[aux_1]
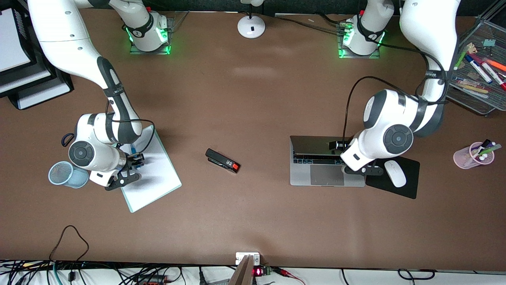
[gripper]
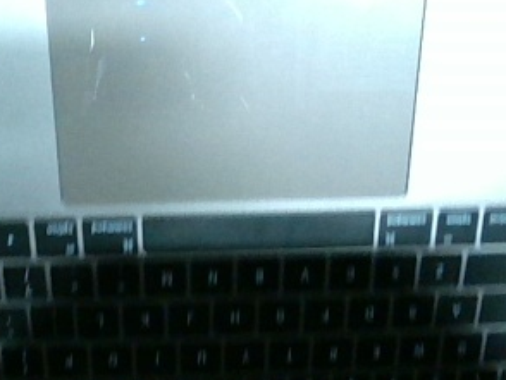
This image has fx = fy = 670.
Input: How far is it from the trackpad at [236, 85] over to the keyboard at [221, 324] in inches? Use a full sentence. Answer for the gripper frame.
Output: Taking depth into account, the trackpad at [236, 85] and the keyboard at [221, 324] are 3.8in apart.
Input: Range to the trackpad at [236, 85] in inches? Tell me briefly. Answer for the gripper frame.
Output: From the lens, the trackpad at [236, 85] is about 9.9in away.
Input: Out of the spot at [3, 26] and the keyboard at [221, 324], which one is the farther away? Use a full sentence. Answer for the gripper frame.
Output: Depth comparison of the spot at [3, 26] and the keyboard at [221, 324]: the farther is the keyboard at [221, 324].
